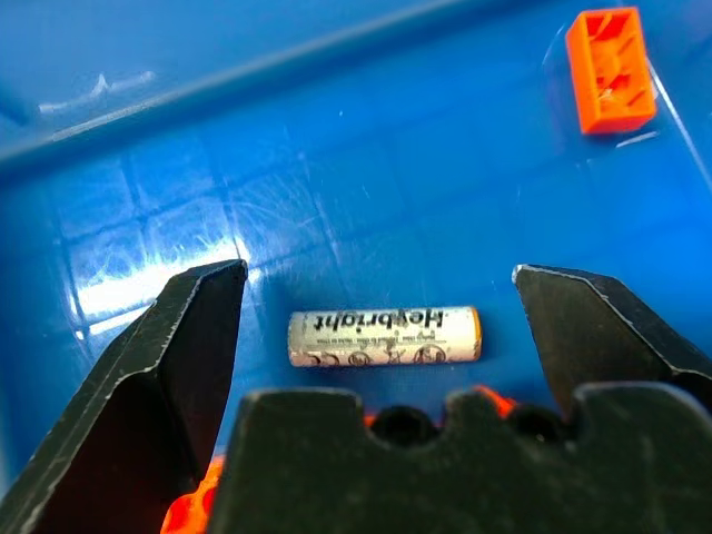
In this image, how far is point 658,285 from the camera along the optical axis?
0.112m

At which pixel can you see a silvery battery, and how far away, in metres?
(384, 337), 0.101 metres

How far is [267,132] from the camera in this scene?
0.124 m

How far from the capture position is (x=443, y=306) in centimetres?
11.5

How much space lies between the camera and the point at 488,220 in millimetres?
117

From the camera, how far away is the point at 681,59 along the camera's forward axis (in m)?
0.114

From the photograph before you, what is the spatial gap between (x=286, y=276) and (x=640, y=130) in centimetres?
10.4

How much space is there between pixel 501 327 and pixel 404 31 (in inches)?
3.38

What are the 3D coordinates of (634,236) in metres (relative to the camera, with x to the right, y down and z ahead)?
(0.075, -0.008, 0.114)

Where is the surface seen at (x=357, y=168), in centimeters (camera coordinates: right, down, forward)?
(0.2, -2.7, 12.1)

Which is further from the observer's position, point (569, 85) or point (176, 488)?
point (569, 85)

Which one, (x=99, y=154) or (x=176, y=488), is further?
(x=99, y=154)

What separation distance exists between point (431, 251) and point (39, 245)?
108 millimetres

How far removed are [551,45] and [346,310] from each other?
9.5 centimetres

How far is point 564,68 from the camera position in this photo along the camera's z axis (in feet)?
0.403

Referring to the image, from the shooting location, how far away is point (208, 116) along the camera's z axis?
125mm

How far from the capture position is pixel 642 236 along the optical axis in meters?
0.114
